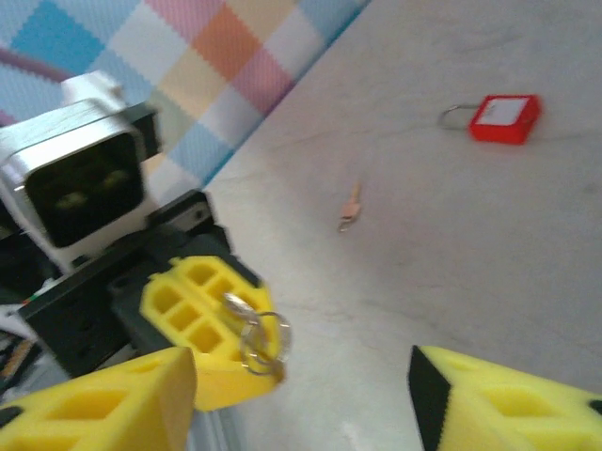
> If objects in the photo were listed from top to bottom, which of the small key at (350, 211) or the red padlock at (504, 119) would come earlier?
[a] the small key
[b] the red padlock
[b] the red padlock
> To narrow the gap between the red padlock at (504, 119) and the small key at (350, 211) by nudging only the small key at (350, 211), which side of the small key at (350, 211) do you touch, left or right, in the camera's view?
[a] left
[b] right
[a] left
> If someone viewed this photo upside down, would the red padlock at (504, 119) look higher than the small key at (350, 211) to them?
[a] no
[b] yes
[a] no
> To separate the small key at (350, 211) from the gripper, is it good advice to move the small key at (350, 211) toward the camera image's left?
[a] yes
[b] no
[b] no
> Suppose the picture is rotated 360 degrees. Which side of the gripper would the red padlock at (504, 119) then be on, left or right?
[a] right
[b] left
[a] right
